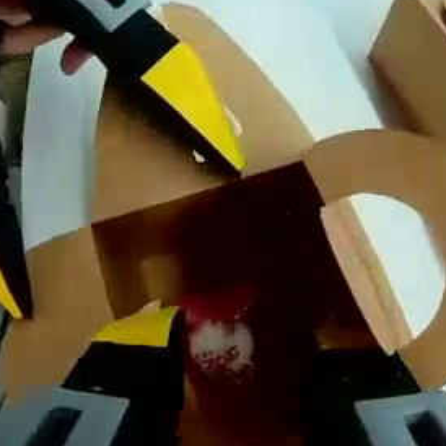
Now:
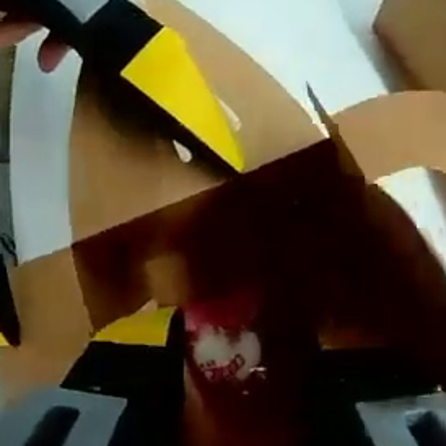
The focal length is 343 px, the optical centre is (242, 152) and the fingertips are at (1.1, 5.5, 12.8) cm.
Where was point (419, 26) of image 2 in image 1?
[409, 57]
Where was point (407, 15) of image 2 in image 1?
[399, 46]
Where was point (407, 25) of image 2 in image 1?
[398, 55]
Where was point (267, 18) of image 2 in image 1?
[272, 42]
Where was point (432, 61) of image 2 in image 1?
[420, 87]
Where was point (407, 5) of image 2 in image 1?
[399, 37]
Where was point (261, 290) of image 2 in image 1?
[257, 281]
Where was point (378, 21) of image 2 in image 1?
[373, 51]
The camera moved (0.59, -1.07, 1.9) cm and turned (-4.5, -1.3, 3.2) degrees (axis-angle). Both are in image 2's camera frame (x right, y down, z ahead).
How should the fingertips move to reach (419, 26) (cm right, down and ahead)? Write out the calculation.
Match in image 1: (409, 57)
Lens distortion: too large to triangulate
Depth by eye ≈ 19.2 cm
Right of the camera ≈ 11.5 cm
Down from the camera ≈ -8.2 cm
Offset = (right, down, depth) − fingertips = (11.5, -8.2, 19.2) − (1.1, 5.5, 12.8) = (10.4, -13.7, 6.4) cm
Between the fingers? no
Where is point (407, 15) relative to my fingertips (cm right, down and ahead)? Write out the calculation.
Match in image 1: (399, 46)
Lens distortion: too large to triangulate
Depth by eye ≈ 19.9 cm
Right of the camera ≈ 11.2 cm
Down from the camera ≈ -9.2 cm
Offset = (right, down, depth) − fingertips = (11.2, -9.2, 19.9) − (1.1, 5.5, 12.8) = (10.1, -14.7, 7.1) cm
Between the fingers? no
